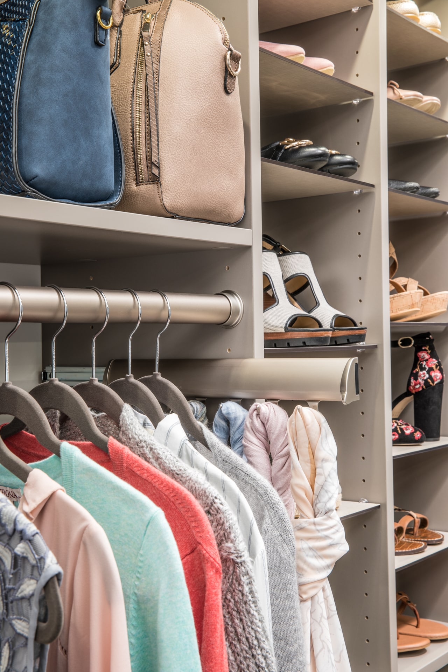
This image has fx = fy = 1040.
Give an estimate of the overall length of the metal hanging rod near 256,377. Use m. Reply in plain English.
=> End to end, the metal hanging rod near 256,377 spans about 0.32 m.
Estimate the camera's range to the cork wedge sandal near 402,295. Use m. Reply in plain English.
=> The z-distance from the camera to the cork wedge sandal near 402,295 is 1.99 m.
